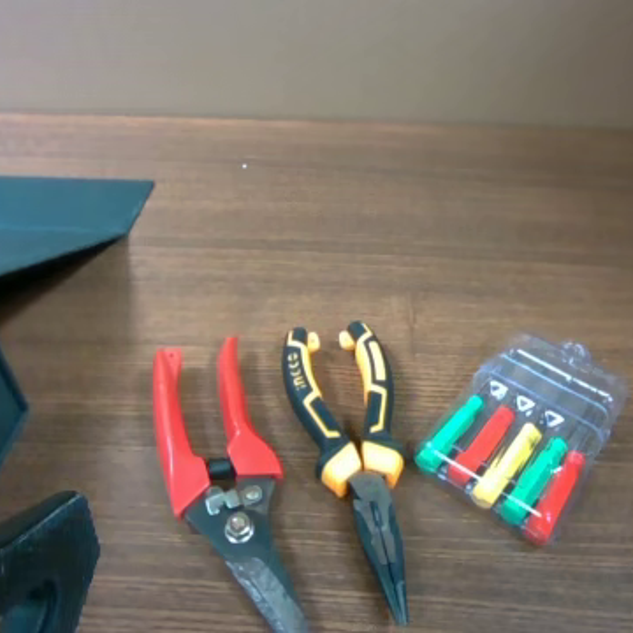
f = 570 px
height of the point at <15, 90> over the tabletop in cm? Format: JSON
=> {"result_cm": 2.0}
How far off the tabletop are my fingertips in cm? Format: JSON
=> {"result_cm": 15.2}
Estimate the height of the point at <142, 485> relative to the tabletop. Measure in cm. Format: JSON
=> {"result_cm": 0.0}
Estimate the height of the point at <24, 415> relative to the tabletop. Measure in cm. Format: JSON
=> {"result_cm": 0.0}
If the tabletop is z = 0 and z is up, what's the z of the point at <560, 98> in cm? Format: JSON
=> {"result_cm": 3.1}
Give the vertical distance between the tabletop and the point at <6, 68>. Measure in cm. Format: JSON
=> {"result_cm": 4.1}
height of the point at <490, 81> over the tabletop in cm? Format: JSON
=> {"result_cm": 4.5}
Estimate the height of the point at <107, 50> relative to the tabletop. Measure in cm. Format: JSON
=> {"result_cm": 6.1}
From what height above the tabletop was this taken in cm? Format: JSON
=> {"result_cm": 24.1}
